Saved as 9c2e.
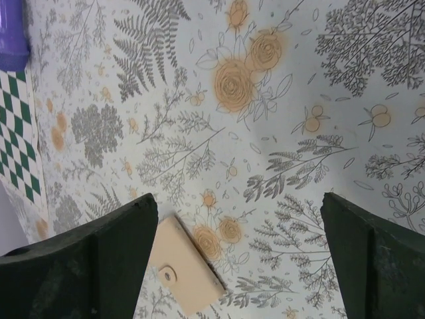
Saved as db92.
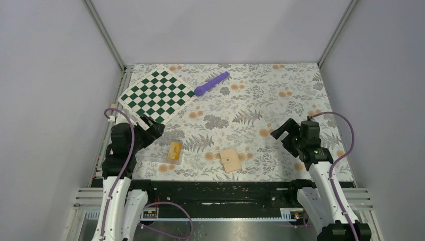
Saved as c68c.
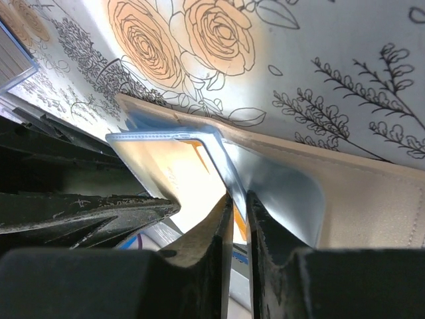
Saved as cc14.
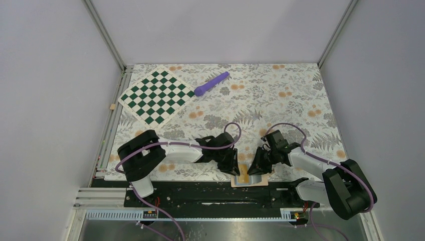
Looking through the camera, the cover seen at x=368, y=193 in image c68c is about 8.8 centimeters away.
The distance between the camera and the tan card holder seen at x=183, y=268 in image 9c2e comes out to 32.5 centimeters.
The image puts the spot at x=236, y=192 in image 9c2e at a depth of 27.2 centimeters.
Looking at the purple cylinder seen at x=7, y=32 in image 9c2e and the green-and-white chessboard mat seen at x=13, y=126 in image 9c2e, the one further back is the green-and-white chessboard mat.
